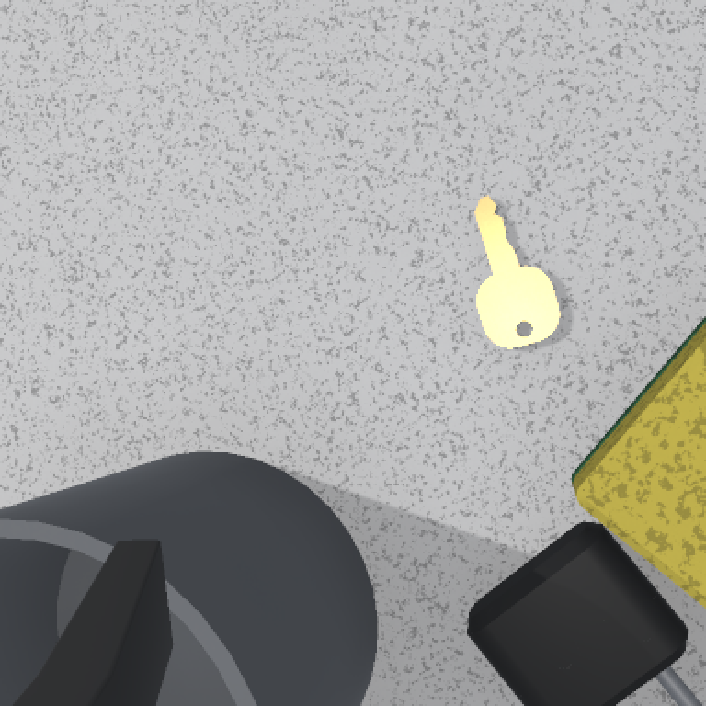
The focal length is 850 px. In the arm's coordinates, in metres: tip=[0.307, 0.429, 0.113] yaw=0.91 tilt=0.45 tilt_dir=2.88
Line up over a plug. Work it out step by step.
Plug: at (580, 626)
Going straight down, the gripper lands at: (562, 466)
Offset right in the picture ≈ 0.003 m
Offset up in the picture ≈ -0.033 m
Picture right, in the arm's axes = (cos(yaw), sin(yaw)) = (cos(0.91), sin(0.91)) = (0.614, 0.790)
Picture up, in the arm's axes = (-sin(yaw), cos(yaw)) = (-0.790, 0.614)
Move = offset right * picture right + offset up * picture up = 0.003 * (0.614, 0.790) + (-0.033) * (-0.790, 0.614) = (0.028, -0.018) m
Goal = tip + move = (0.307, 0.429) + (0.028, -0.018) = (0.335, 0.411) m
Length of the move = sqrt(0.028^2 + (-0.018)^2) = 0.033 m
Lined up before moving (within 0.02 m)? 0.033 >= 0.02, so no
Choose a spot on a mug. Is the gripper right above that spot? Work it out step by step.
Mug: at (223, 580)
Going straight down, the gripper lands at: (562, 466)
Offset right in the picture ≈ -0.059 m
Offset up in the picture ≈ -0.010 m
Picture right, in the arm's axes = (cos(yaw), sin(yaw)) = (cos(0.91), sin(0.91)) = (0.614, 0.790)
Picture up, in the arm's axes = (-sin(yaw), cos(yaw)) = (-0.790, 0.614)
Move = offset right * picture right + offset up * picture up = -0.059 * (0.614, 0.790) + (-0.010) * (-0.790, 0.614) = (-0.028, -0.053) m
Goal = tip + move = (0.307, 0.429) + (-0.028, -0.053) = (0.279, 0.376) m
Length of the move = sqrt((-0.028)^2 + (-0.053)^2) = 0.060 m
Lined up (within 0.02 m)? 0.060 >= 0.02, so no
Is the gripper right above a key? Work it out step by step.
Key: at (512, 287)
Going straight down, the gripper lands at: (562, 466)
Offset right in the picture ≈ -0.012 m
Offset up in the picture ≈ 0.043 m
Picture right, in the arm's axes = (cos(yaw), sin(yaw)) = (cos(0.91), sin(0.91)) = (0.614, 0.790)
Picture up, in the arm's axes = (-sin(yaw), cos(yaw)) = (-0.790, 0.614)
Move = offset right * picture right + offset up * picture up = -0.012 * (0.614, 0.790) + 0.043 * (-0.790, 0.614) = (-0.041, 0.017) m
Goal = tip + move = (0.307, 0.429) + (-0.041, 0.017) = (0.266, 0.446) m
Length of the move = sqrt((-0.041)^2 + 0.017^2) = 0.044 m
Lined up (within 0.02 m)? 0.044 >= 0.02, so no
